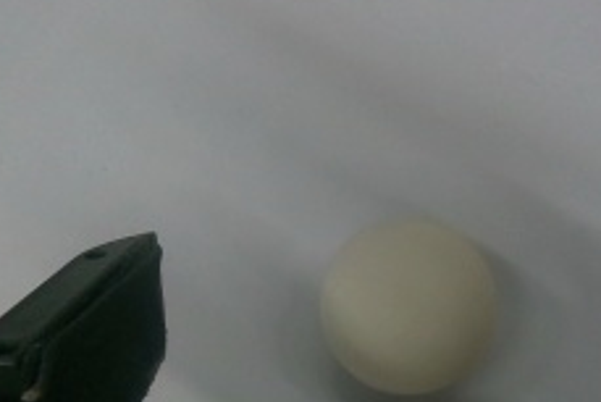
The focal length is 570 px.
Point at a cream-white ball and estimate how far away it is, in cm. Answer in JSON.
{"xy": [410, 292], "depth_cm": 13.6}
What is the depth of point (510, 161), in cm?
17.0
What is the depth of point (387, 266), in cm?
14.1
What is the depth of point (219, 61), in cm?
17.9
